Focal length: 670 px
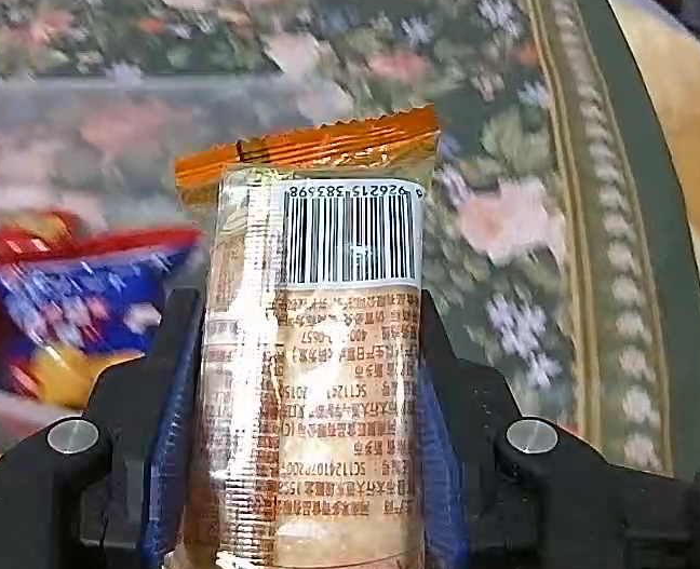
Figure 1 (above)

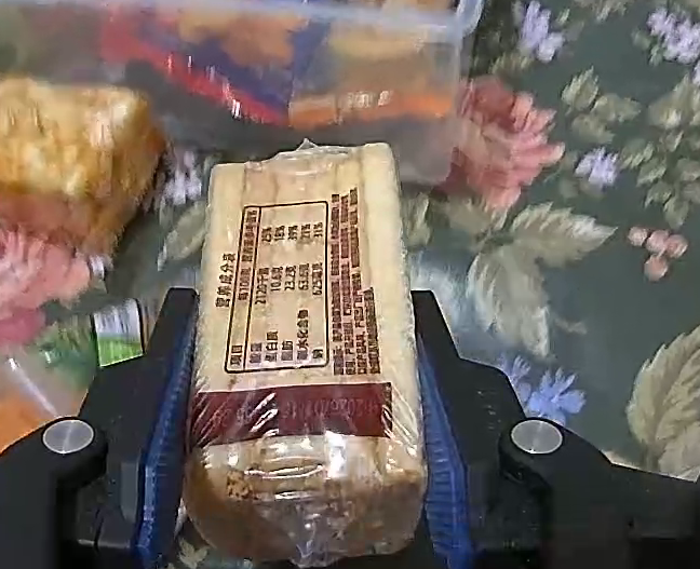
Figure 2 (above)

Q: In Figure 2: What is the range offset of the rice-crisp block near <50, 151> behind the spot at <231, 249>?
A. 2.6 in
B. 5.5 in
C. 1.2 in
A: A
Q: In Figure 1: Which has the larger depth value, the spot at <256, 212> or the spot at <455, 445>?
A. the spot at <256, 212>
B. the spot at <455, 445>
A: A
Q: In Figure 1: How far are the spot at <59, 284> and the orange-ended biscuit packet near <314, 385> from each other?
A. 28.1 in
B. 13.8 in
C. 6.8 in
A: C
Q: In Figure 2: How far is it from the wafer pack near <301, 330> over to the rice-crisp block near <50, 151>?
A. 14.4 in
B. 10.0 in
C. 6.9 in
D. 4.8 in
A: D
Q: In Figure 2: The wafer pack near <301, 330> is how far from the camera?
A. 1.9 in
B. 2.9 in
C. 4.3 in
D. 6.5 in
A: C
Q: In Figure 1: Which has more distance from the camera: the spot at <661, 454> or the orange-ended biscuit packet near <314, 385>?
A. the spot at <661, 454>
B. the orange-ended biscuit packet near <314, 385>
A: A
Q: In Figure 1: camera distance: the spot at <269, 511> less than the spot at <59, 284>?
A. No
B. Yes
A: B
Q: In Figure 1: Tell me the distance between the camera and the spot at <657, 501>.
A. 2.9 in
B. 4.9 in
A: A
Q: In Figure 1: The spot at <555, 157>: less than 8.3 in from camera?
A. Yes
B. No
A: B
